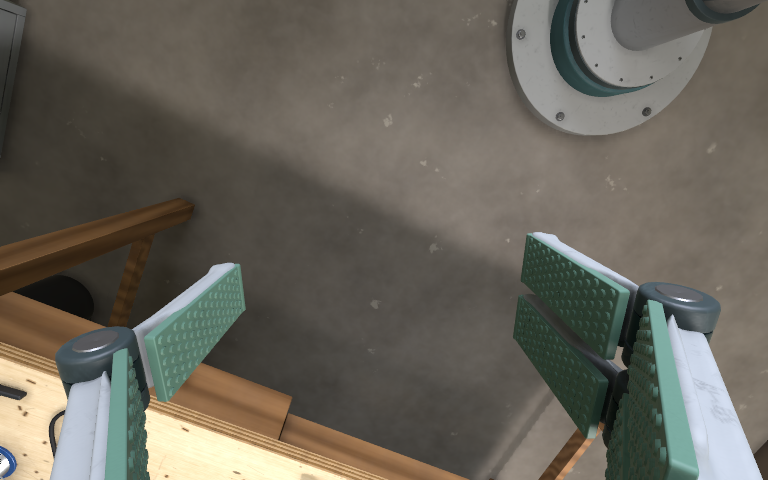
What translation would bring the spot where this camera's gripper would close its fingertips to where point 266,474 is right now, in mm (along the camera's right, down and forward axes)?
(-150, 275, 268)

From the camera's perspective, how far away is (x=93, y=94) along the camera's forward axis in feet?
3.32

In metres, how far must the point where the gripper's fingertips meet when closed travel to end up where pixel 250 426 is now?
0.42

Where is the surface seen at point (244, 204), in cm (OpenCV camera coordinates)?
(-45.1, -11.5, 110.8)

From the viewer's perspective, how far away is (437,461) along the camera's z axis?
1.41m

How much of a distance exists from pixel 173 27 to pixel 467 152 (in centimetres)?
92.3

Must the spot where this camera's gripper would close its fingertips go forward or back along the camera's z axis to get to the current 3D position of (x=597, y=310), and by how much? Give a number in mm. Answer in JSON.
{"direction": "back", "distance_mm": 54}

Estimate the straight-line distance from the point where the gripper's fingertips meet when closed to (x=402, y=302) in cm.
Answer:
105.8

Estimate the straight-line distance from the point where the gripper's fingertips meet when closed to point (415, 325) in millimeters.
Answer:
1107

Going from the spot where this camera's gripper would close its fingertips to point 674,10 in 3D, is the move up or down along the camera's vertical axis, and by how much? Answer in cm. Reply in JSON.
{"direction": "up", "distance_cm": 48.1}

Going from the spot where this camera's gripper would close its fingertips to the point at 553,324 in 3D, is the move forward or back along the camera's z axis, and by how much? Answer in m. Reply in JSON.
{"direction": "back", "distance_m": 0.021}

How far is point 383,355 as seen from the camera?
1.27 meters

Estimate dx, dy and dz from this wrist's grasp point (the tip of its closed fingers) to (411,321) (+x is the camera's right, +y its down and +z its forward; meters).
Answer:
(0.100, 0.266, 1.059)

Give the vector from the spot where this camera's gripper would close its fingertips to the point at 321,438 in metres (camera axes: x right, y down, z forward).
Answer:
(-0.096, 0.281, 0.358)

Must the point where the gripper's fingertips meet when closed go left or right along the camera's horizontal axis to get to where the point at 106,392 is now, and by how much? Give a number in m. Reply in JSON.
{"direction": "left", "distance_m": 0.070}

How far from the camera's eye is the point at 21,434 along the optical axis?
16.46 inches

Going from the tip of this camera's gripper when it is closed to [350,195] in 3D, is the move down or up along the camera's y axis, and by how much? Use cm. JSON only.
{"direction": "up", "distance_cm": 17.1}

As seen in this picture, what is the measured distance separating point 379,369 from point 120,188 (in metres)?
1.06

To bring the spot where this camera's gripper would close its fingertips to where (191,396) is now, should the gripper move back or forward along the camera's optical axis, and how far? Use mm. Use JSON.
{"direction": "forward", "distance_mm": 303}

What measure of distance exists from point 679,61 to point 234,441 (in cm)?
124.9
